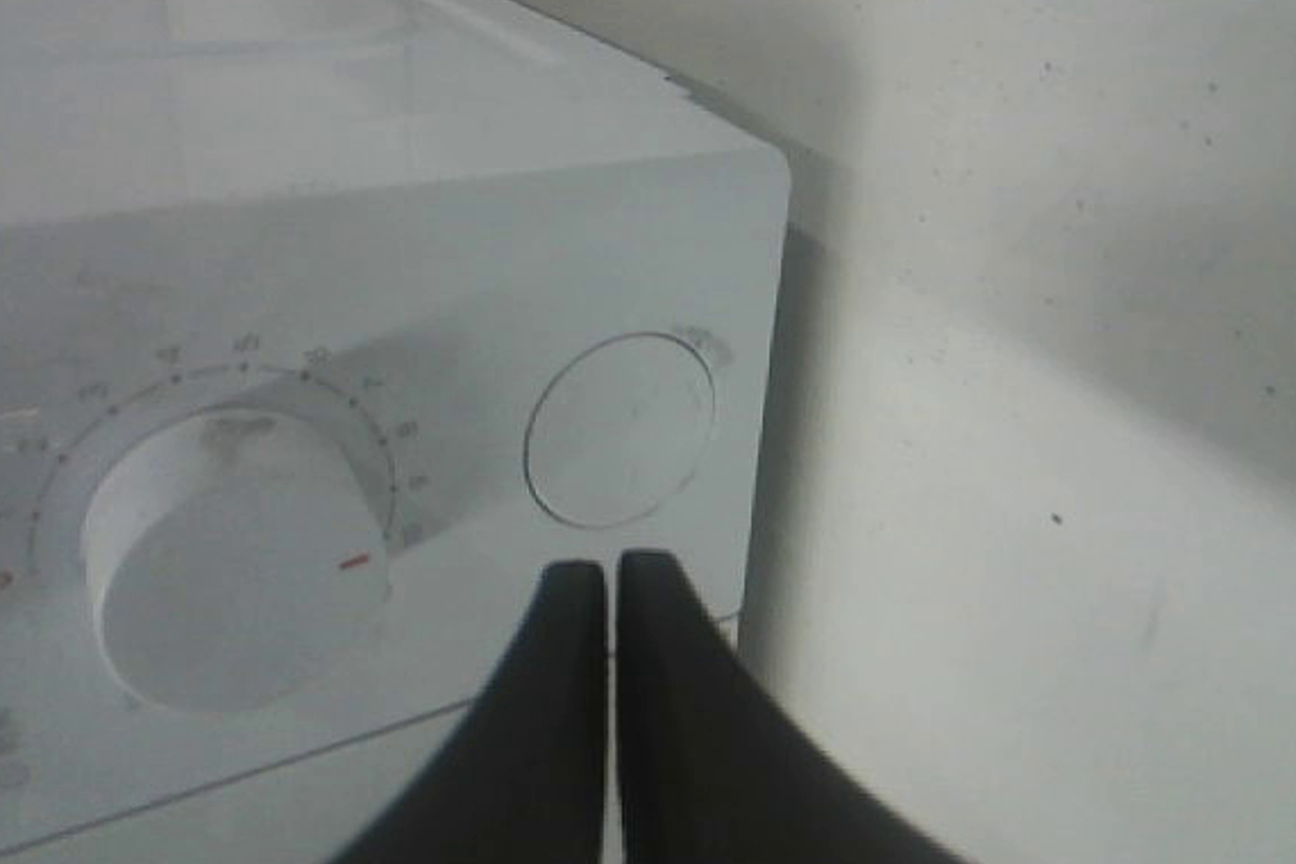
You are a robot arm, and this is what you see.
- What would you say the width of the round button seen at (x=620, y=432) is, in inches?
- 1.4 in
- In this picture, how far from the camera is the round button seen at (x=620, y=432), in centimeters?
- 17.6 cm
